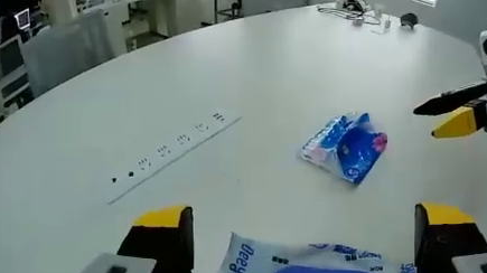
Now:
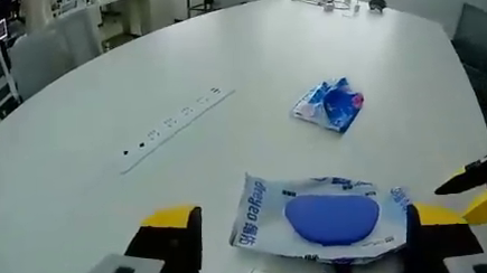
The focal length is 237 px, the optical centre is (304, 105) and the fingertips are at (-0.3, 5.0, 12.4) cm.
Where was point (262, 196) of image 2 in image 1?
[247, 262]
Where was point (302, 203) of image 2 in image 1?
out of view
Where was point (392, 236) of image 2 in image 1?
out of view
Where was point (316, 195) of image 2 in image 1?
[311, 267]
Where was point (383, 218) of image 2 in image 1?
out of view
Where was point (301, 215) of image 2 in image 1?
out of view
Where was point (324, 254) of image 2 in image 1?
out of view
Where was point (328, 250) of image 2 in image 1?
out of view
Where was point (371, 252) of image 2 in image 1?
out of view
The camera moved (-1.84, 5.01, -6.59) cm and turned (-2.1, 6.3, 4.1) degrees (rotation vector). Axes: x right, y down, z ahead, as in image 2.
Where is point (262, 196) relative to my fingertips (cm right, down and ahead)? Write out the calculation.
Same point in image 1: (247, 262)
Lens distortion: too large to triangulate
Depth ~ 26.3 cm
Right of the camera ~ -5.0 cm
Down from the camera ~ 10.9 cm
From the fingertips = (right, down, depth) - fingertips = (-5.0, 10.9, 26.3) - (-0.3, 5.0, 12.4) = (-4.7, 5.9, 13.9) cm
Would closing now pinch that exact spot? no
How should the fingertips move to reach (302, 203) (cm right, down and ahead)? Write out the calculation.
Same point in image 1: out of view, so can't triangulate
Depth ~ 26.5 cm
Right of the camera ~ -0.2 cm
Down from the camera ~ 11.7 cm
From the fingertips = (right, down, depth) - fingertips = (-0.2, 11.7, 26.5) - (-0.3, 5.0, 12.4) = (0.1, 6.7, 14.1) cm
Would closing now pinch that exact spot? no
